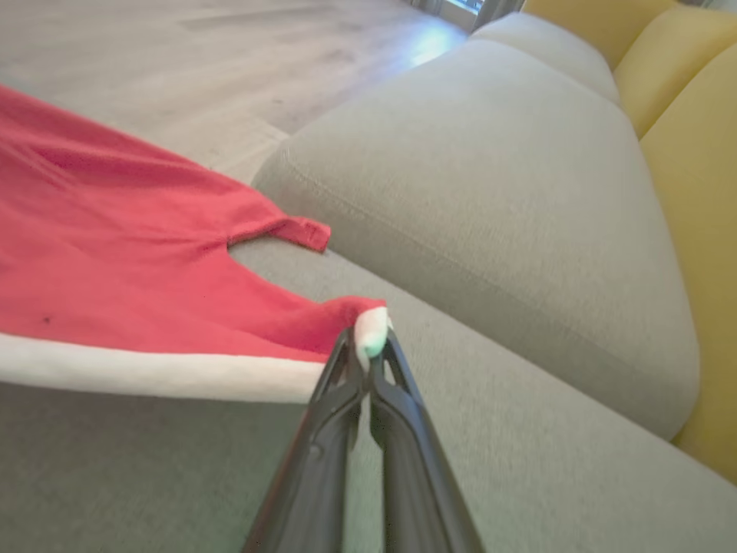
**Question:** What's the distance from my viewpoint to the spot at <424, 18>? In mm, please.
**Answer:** About 2797 mm.

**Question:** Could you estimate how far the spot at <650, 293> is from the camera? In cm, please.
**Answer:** Maybe 42.9 cm.

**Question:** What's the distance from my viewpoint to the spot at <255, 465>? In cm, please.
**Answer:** The camera is 15.0 cm from the spot at <255, 465>.

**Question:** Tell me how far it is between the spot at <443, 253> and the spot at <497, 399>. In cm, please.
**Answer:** That's roughly 18.5 cm.

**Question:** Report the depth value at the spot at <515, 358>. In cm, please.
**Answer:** About 28.7 cm.

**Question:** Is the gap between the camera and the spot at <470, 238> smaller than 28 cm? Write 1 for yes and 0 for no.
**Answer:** 0

